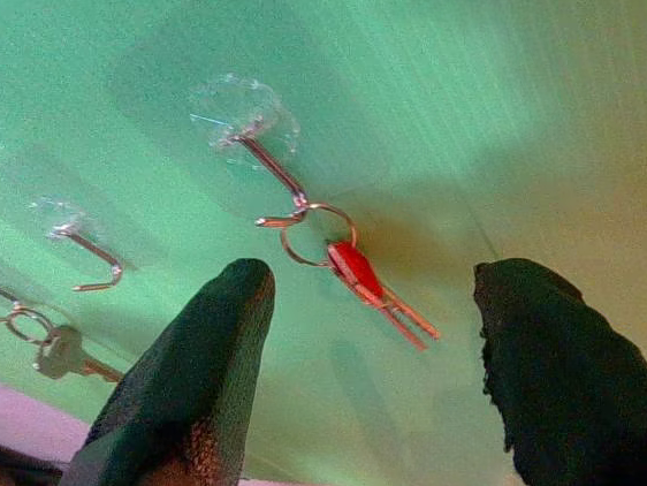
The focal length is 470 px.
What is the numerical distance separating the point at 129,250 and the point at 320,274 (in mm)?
70

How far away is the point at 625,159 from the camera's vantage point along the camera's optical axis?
9.2 cm

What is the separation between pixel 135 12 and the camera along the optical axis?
93 millimetres

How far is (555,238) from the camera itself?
113mm

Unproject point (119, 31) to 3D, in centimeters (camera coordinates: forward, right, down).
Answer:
(9.7, -4.3, -4.4)

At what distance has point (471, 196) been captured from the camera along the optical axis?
0.358 ft

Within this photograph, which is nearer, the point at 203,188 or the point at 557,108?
the point at 557,108

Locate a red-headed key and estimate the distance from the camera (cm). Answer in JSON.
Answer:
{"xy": [355, 266], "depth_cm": 12.5}

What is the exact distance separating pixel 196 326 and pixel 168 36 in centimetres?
6.1

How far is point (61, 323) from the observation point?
0.234 metres

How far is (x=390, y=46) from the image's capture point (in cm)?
8.7

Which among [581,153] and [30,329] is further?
[30,329]

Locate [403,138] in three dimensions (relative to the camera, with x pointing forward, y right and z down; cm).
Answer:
(10.2, 1.8, -2.3)

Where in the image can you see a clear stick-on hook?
(271,166)

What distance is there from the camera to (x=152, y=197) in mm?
137

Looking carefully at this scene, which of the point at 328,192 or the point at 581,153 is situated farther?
the point at 328,192

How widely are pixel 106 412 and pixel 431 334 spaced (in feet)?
0.346

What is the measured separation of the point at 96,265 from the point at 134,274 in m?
0.015

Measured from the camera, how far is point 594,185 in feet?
0.324
